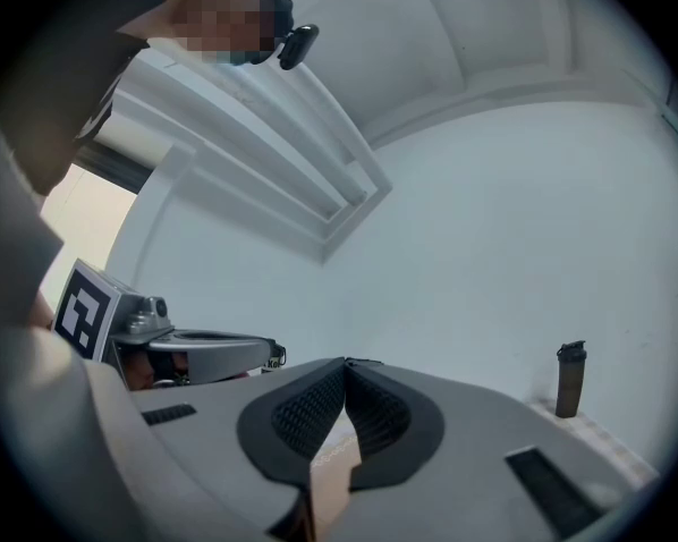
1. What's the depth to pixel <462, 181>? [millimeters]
It's roughly 763 millimeters from the lens.
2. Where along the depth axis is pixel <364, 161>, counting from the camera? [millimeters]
874 millimeters.
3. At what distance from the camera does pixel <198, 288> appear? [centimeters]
It's roughly 62.4 centimeters from the lens.
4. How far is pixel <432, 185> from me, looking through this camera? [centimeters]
About 87.6 centimeters from the camera.
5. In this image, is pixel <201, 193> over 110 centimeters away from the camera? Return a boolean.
False
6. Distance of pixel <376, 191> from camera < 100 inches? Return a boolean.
True
